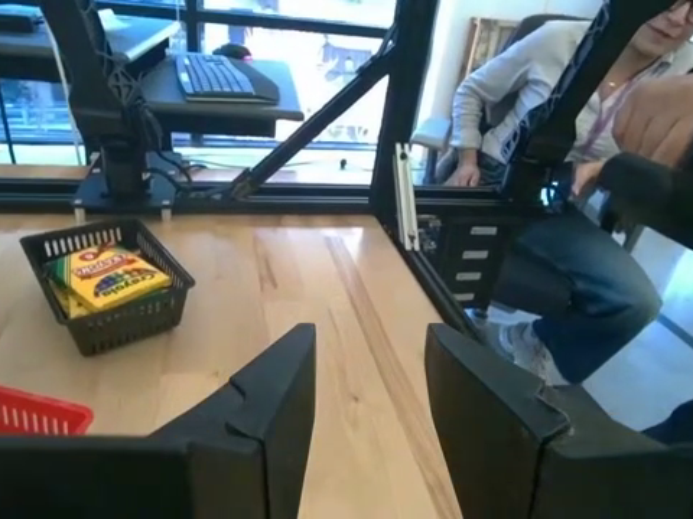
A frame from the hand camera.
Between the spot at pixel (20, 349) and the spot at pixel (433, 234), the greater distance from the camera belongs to the spot at pixel (433, 234).
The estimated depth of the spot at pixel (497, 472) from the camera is seven centimetres.
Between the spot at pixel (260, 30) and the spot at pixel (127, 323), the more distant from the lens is the spot at pixel (260, 30).
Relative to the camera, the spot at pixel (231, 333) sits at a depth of forty-four centimetres.
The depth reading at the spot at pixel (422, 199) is seventy-four centimetres.
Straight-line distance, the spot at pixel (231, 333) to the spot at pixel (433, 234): forty-two centimetres.
